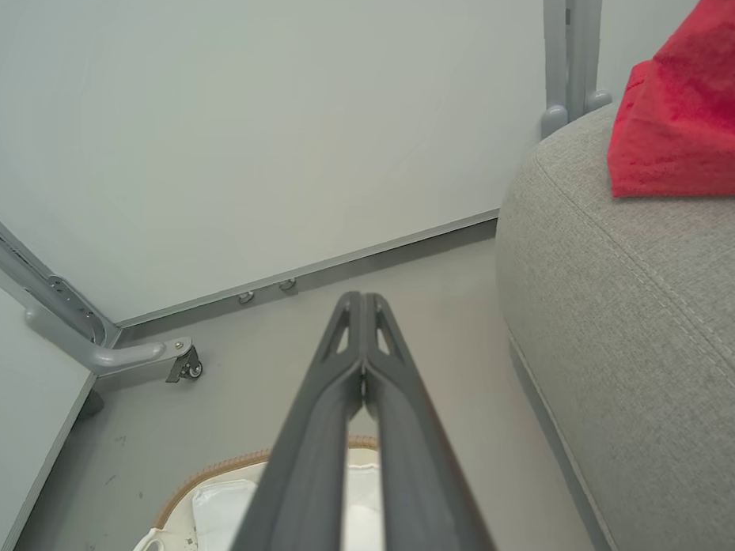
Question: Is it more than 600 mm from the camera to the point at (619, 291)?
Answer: No

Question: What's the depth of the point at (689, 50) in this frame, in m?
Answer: Around 0.207 m

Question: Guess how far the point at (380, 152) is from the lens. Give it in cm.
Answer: Around 64.2 cm

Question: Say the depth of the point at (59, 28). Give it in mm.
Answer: Around 479 mm

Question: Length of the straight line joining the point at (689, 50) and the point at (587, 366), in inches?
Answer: Around 7.8 in

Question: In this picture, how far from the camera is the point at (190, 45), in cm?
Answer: Around 51.5 cm

